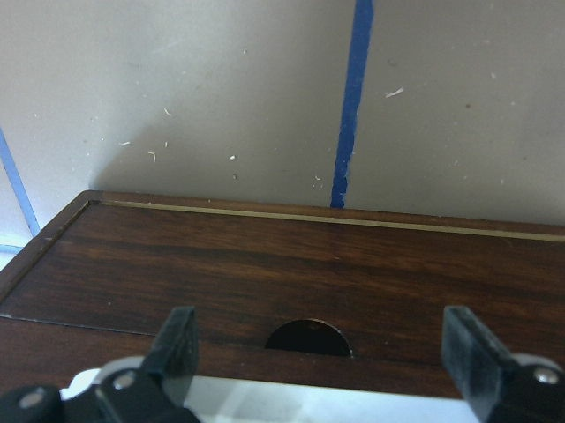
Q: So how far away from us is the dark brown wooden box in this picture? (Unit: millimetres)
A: It's roughly 226 mm from the lens.
